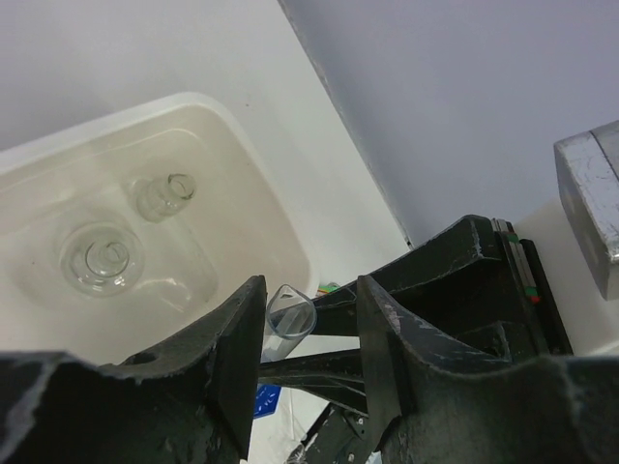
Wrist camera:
> Which sits further from the lens, pixel (378, 397) or pixel (198, 194)?
pixel (198, 194)
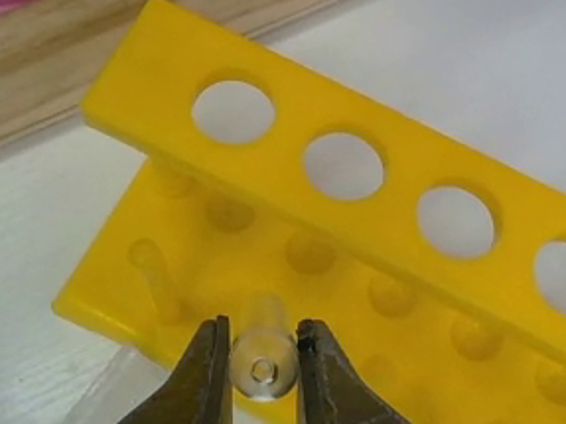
> Which sits further from the lens, pixel (32, 198) or pixel (407, 144)?
pixel (32, 198)
